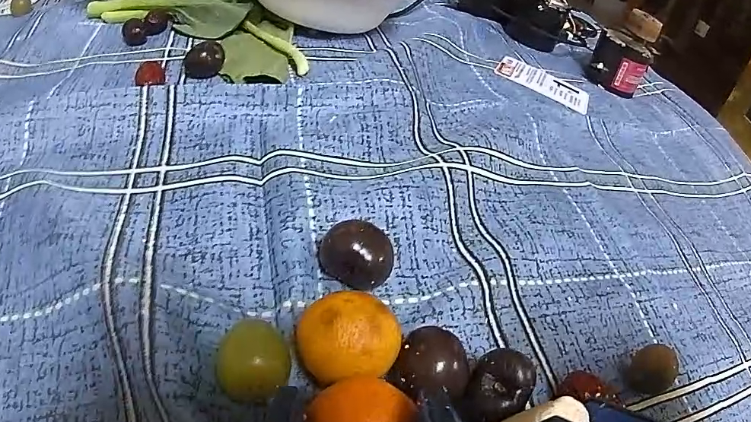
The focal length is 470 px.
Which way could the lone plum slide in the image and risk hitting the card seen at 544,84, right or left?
right
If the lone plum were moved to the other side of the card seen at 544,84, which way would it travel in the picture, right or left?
right
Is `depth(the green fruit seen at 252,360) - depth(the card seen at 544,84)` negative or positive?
negative
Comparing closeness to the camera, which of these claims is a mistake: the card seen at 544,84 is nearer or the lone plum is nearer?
the card is nearer
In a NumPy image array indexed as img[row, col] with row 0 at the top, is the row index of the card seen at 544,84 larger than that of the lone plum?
no
